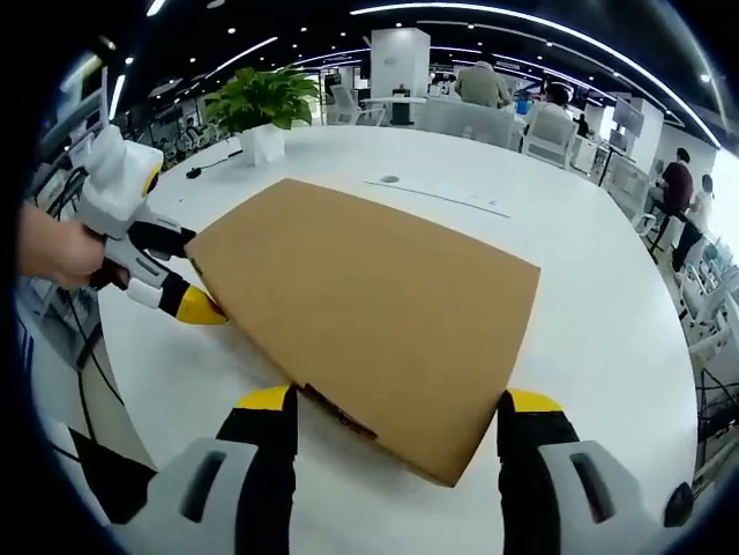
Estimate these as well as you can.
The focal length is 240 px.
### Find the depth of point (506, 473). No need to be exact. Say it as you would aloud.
Six centimetres.

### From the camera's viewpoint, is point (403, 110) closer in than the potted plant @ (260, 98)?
No.

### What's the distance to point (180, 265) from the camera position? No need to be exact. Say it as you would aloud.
Thirty centimetres.

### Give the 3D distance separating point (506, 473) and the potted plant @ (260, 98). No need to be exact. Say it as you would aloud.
Eighty centimetres.

